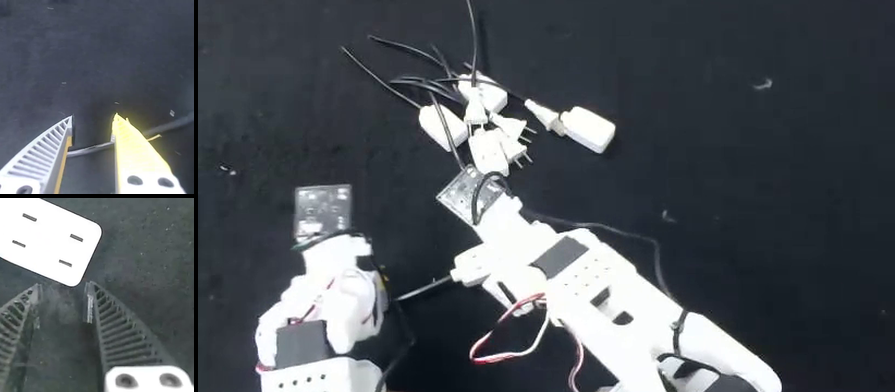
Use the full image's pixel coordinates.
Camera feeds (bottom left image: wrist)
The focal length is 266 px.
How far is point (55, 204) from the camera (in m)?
0.131
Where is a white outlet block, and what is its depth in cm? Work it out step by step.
Location: (36, 242)
Opposite edges: (17, 264), (45, 200)
Span in the image = sqrt((45 - 17)**2 + (264 - 200)**2) = 70 px
Actual span ~ 3.2 cm
Depth = focal length * actual span / span in the image = 266 * 3.2 / 70 = 12.2 cm
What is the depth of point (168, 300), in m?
0.140
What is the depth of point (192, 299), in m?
0.141
